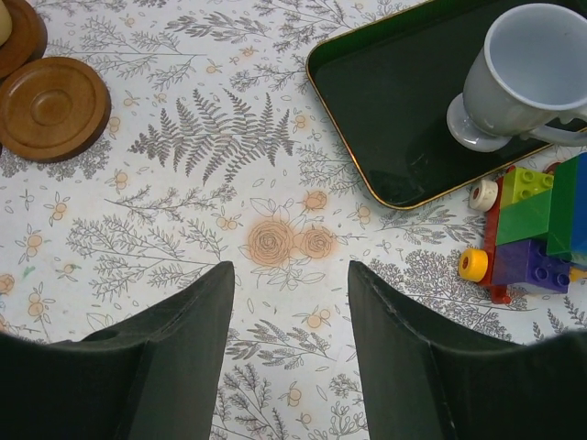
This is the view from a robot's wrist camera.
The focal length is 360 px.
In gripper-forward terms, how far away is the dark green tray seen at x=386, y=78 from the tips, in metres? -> 0.258 metres
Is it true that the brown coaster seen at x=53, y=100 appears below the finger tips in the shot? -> no
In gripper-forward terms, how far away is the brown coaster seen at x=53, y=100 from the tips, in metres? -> 0.234 metres
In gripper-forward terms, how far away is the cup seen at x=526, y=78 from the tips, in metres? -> 0.190 metres
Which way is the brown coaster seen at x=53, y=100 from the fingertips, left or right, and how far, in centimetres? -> left: 23.4 centimetres
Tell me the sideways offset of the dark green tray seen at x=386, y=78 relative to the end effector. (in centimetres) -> right: 9.2 centimetres
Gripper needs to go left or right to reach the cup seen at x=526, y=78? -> right
